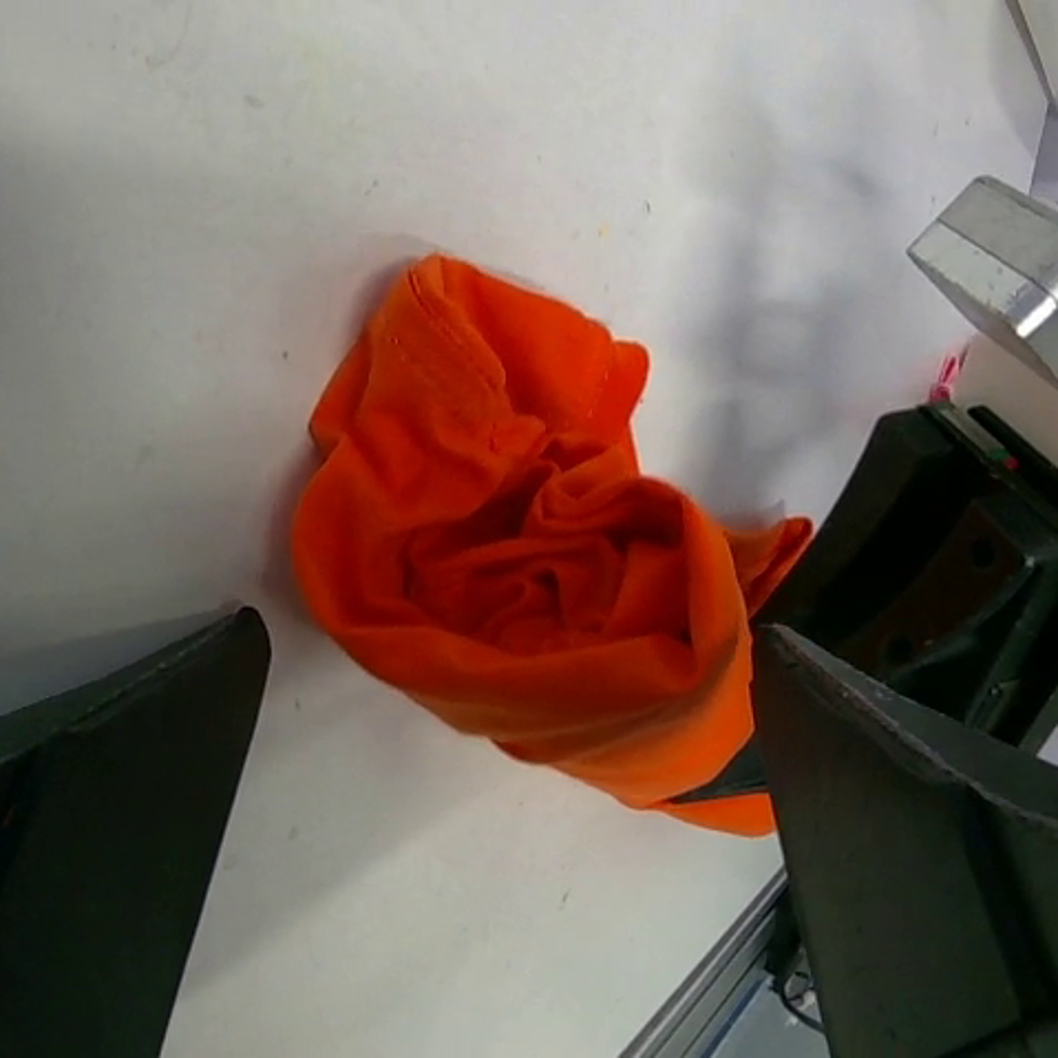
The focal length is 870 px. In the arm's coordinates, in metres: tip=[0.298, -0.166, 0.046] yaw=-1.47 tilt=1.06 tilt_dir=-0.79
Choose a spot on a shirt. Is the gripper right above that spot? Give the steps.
Shirt: at (522, 553)
Where the gripper would land: (503, 638)
Error right in the image ≈ 0.008 m
Error up in the image ≈ 0.012 m
Image right, in the arm's axes = (cos(yaw), sin(yaw)) = (cos(-1.47), sin(-1.47)) = (0.101, -0.995)
Image up, in the arm's axes = (-sin(yaw), cos(yaw)) = (0.995, 0.101)
Move = error right · image right + error up · image up = 0.008 · (0.101, -0.995) + 0.012 · (0.995, 0.101) = (0.013, -0.007) m
Goal = tip + move = (0.298, -0.166) + (0.013, -0.007) = (0.311, -0.173) m
Distance to move = √(0.013² + (-0.007)²) = 0.015 m
Lined up (within 0.02 m)? 0.015 < 0.02, so yes
